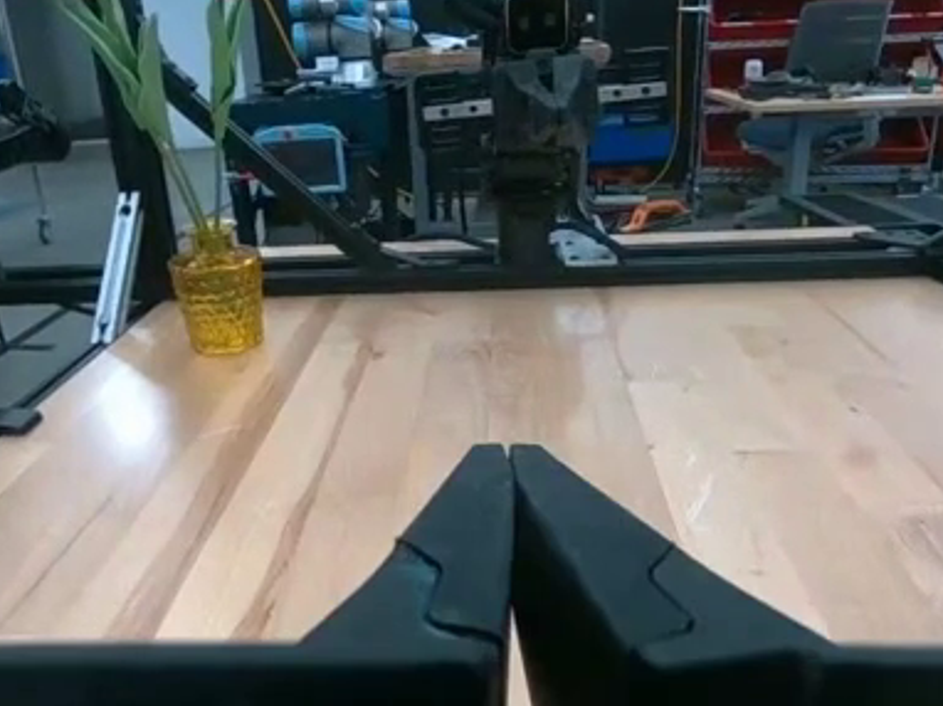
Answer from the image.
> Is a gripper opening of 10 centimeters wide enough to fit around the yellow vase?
Yep
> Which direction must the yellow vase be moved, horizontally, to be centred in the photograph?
right
